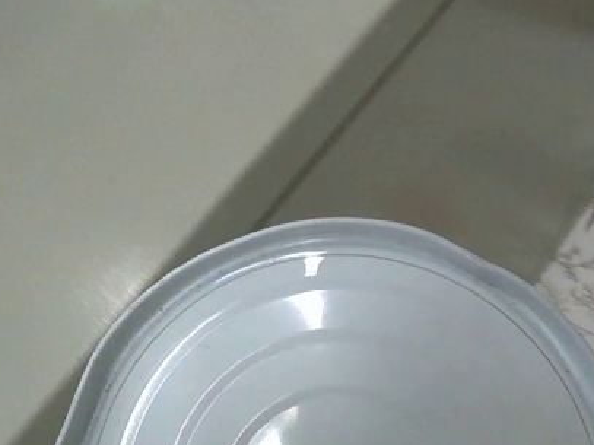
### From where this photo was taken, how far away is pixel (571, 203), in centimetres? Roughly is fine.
44 cm

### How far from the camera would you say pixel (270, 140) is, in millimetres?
163 mm

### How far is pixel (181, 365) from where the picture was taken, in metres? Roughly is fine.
0.08 m

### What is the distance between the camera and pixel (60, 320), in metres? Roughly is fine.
0.15 m

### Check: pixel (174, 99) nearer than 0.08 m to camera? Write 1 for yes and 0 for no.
0

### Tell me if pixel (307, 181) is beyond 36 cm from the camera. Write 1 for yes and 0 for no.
0

